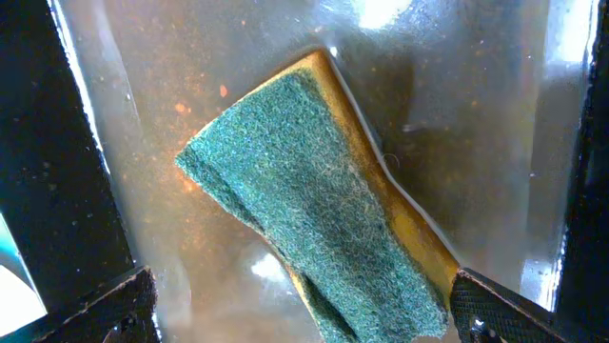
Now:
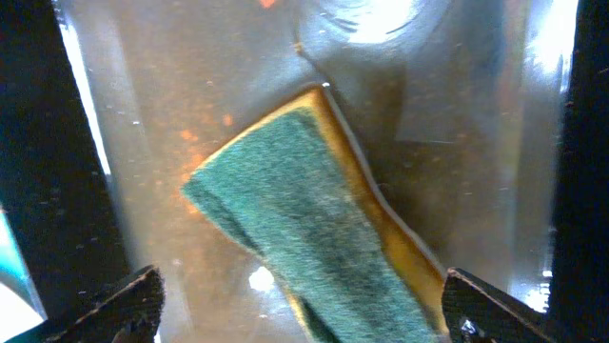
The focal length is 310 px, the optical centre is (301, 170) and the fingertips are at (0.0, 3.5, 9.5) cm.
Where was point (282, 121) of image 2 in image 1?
[280, 83]
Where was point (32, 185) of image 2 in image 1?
[23, 160]
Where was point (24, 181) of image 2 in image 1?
[13, 154]
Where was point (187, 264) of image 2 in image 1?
[187, 242]
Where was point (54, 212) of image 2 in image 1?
[47, 188]
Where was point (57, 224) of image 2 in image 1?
[50, 199]
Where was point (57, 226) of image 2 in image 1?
[50, 201]
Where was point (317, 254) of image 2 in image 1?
[318, 226]
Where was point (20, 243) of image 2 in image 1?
[11, 225]
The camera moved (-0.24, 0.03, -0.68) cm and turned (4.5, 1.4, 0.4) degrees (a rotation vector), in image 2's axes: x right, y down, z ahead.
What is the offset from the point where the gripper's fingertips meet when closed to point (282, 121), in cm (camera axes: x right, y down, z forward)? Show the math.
Match in image 1: (280, 83)
Lens distortion: small, but there's too little parallax to triangulate reliably
Estimated depth ≈ 10.3 cm
Right of the camera = (x - centre x) × depth / focal length = (282 - 301) × 10.3 / 310 = -0.6 cm
Down from the camera = (y - centre y) × depth / focal length = (121 - 170) × 10.3 / 310 = -1.6 cm
Offset = (right, down, depth) - fingertips = (-0.6, -1.6, 10.3) - (0.0, 3.5, 9.5) = (-0.6, -5.1, 0.8) cm
Is that point where the fingertips would close? no
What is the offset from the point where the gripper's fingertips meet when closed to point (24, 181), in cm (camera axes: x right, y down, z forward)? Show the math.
Match in image 1: (13, 154)
Lens distortion: small
Without the rotation = (13, 154) rotated by (-4.5, -1.4, -0.4) degrees = (-1, 180)
Parallax in x = -1 - 24 = -25 px
Pixels from centre = -1 - 301 = -302 px
Depth = (focal length × move right - pixels from centre × move ahead) / parallax = (310 × (-0.24) - (-302) × (-0.68)) / (-25) = (-74.4 - 205.36) / (-25) = -279.76 / (-25) = 11.2 cm
Right of the camera ≈ -10.2 cm
Down from the camera ≈ 0.4 cm
Offset = (right, down, depth) - fingertips = (-10.2, 0.4, 11.2) - (0.0, 3.5, 9.5) = (-10.2, -3.1, 1.7) cm
Is that point where the fingertips would close? no
